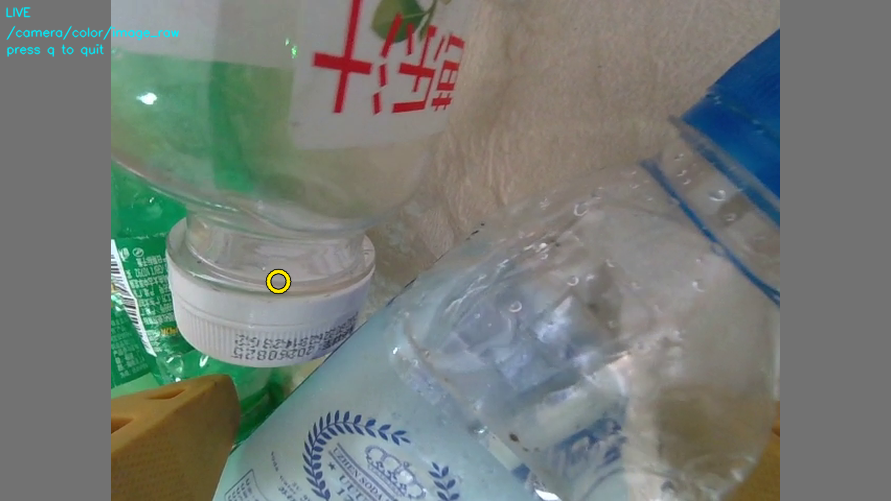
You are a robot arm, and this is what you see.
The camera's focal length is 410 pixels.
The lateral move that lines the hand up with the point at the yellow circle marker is 3.0cm left.
